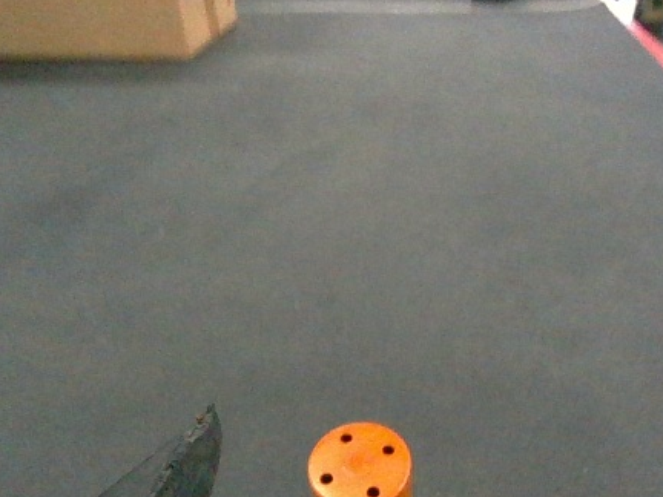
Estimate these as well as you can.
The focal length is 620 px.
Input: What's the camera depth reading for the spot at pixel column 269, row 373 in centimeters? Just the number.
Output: 42.6
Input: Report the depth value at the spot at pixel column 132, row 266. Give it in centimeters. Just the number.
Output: 55.7
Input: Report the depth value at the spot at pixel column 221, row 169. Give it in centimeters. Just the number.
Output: 71.8
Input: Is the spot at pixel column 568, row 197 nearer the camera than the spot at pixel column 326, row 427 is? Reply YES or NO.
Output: NO
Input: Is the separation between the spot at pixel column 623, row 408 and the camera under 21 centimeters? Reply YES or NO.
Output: NO
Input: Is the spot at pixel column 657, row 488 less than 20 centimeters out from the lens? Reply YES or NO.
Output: NO
